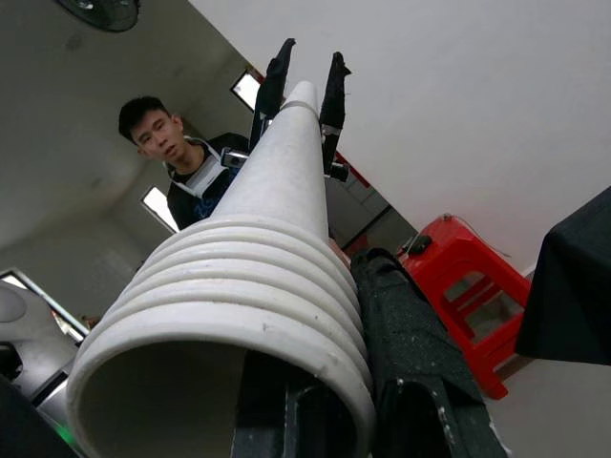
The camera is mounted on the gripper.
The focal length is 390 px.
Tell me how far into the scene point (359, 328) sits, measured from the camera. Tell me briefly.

The depth of point (359, 328) is 6.7 cm.

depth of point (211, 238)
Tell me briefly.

The range from the camera to point (211, 238) is 6.7 cm.

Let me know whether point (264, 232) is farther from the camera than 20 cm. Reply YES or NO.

NO

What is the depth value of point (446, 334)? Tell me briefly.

The depth of point (446, 334) is 6.6 cm.

